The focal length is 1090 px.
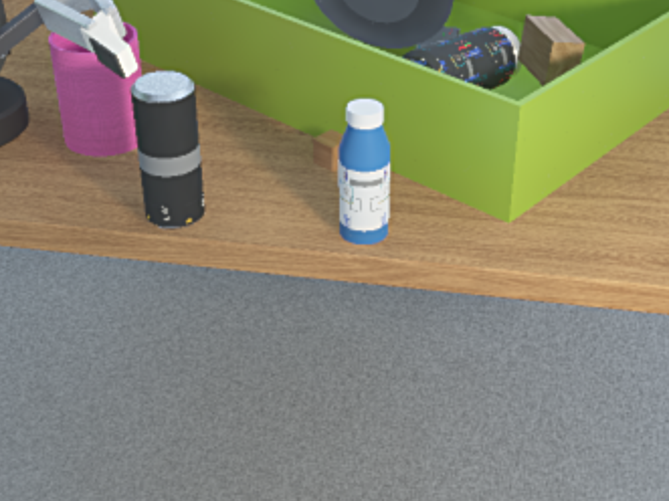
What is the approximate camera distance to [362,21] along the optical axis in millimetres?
1220

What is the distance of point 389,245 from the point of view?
0.960m

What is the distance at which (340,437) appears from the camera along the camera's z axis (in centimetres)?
170.8

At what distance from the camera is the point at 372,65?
3.348 feet

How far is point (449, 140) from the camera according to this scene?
0.994 metres

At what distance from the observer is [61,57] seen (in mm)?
1040

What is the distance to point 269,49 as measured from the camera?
3.650 feet

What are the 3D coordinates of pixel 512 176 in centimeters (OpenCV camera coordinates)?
(15.9, -6.6, 96.1)

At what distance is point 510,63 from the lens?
111.2 cm

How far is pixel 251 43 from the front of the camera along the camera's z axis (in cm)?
112.8
